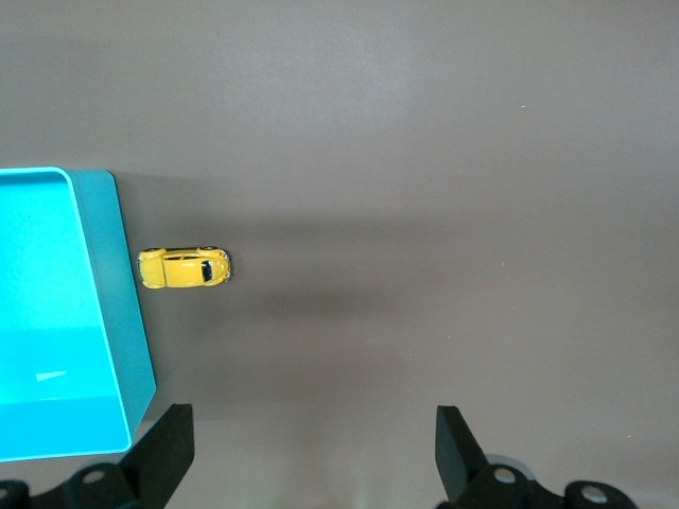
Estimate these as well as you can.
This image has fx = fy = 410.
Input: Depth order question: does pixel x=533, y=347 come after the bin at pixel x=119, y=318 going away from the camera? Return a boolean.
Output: true
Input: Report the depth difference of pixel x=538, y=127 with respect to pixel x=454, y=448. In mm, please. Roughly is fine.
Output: 365 millimeters
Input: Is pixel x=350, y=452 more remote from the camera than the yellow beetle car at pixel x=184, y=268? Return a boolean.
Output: true
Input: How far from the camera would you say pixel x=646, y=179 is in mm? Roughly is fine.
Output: 511 millimeters
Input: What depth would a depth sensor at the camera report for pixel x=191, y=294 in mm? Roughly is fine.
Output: 528 millimeters
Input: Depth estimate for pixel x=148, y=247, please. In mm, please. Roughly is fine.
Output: 508 millimeters
